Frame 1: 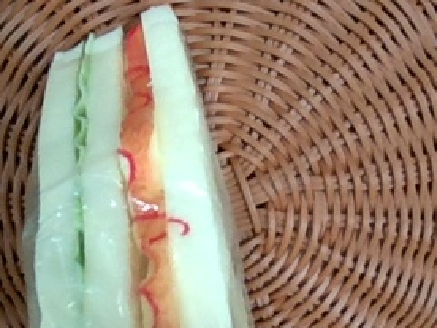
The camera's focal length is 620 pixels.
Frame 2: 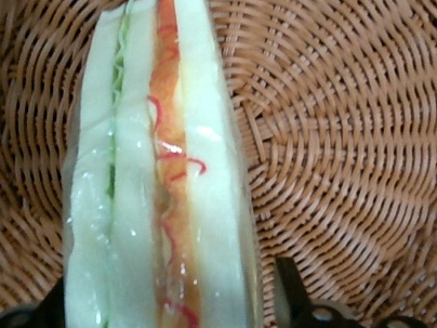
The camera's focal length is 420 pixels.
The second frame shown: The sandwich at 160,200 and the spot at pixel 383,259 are 14 cm apart.
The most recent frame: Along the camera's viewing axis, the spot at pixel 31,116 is 20 cm out.
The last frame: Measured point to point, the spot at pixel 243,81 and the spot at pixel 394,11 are 7 cm apart.
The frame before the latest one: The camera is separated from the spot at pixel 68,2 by 23 cm.
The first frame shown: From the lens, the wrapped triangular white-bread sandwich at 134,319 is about 15 cm away.
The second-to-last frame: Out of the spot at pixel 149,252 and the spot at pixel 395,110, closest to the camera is the spot at pixel 149,252.
